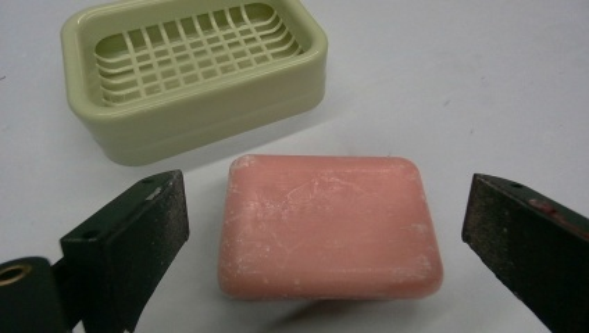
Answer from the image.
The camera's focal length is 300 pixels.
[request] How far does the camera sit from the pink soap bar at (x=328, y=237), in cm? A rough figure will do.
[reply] around 10 centimetres
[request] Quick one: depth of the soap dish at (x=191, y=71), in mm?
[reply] around 157 millimetres
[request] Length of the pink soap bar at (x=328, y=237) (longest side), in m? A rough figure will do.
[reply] around 0.07 metres
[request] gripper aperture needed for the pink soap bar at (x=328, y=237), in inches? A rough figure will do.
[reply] around 2 inches
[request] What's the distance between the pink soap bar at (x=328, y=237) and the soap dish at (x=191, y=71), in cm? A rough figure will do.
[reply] around 11 centimetres
